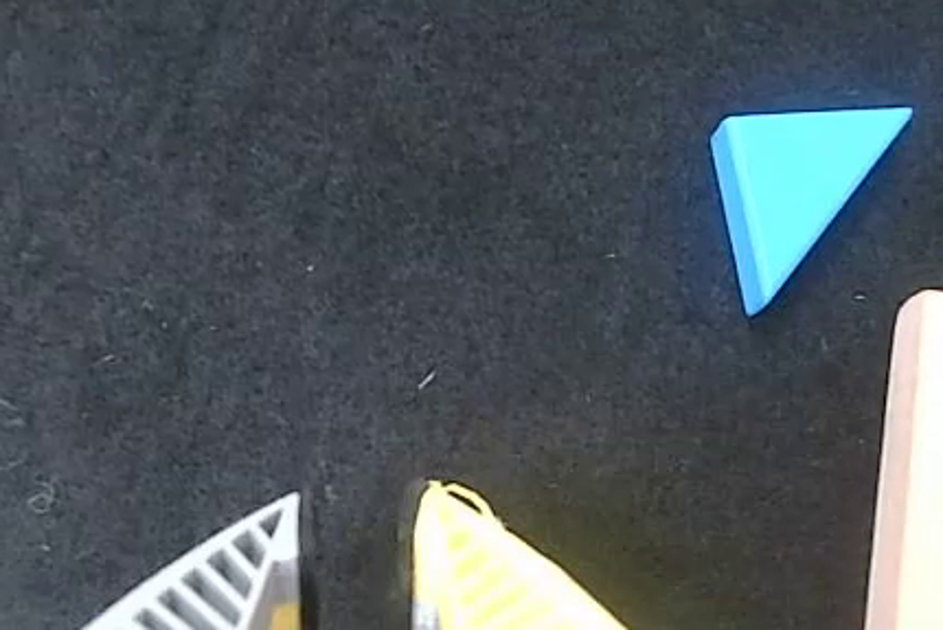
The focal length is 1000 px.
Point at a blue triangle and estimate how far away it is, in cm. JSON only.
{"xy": [799, 185], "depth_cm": 16.4}
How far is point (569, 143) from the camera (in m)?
0.176
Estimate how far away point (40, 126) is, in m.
0.174
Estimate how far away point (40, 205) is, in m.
0.170
